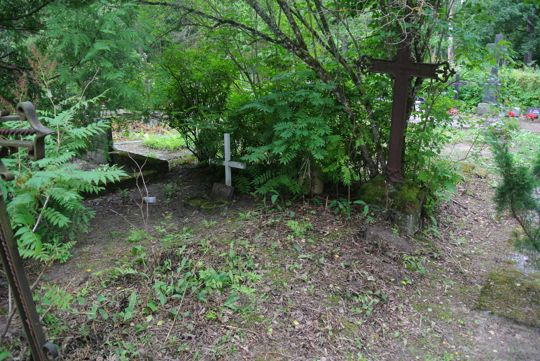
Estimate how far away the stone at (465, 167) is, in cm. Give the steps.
Opposite edges: (456, 163), (475, 166)
Real size ≈ 30.8 cm
Size in pixels = √((475 − 456)² + (166 − 163)²) = 19 px
Focal length ≈ 410 px
Distance from the camera = focal length × real size / size in pixels = 410 × 30.8 / 19 = 664.6 cm
